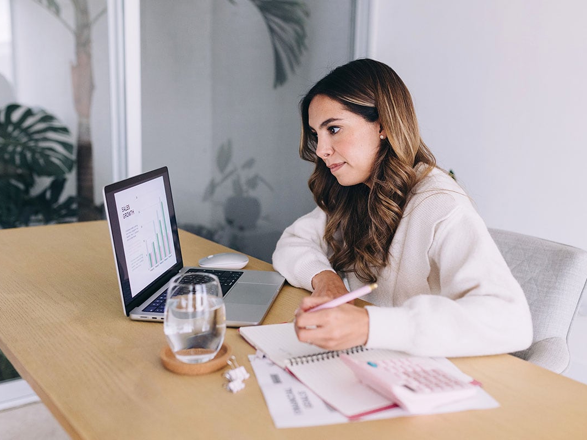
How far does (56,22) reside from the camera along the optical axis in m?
2.19

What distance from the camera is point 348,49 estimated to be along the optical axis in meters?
3.14

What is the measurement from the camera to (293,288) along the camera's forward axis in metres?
1.38

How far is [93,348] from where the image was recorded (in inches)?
38.6

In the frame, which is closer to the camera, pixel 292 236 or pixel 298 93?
pixel 292 236

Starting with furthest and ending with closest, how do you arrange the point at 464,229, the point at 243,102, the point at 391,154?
1. the point at 243,102
2. the point at 391,154
3. the point at 464,229

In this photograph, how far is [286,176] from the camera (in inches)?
120

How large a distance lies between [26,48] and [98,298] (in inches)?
54.6

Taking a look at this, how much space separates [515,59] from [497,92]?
0.52ft

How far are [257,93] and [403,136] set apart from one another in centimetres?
161

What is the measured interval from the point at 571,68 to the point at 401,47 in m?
0.94

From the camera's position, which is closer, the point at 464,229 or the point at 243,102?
the point at 464,229

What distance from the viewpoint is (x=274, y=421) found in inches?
29.2

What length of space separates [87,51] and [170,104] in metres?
0.40

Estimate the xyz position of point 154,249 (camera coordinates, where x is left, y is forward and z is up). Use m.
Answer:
(0.32, 1.27, -0.07)

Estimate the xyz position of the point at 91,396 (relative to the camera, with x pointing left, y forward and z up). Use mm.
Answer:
(295, 809, -258)

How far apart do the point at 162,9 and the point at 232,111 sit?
22.7 inches

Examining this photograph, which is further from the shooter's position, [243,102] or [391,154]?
[243,102]

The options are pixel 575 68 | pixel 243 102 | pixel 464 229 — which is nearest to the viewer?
pixel 464 229

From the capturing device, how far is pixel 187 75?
253 cm

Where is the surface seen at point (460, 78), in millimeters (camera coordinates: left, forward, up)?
(-818, 2704, 693)

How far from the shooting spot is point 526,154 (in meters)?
2.46

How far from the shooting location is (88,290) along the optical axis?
4.27 feet
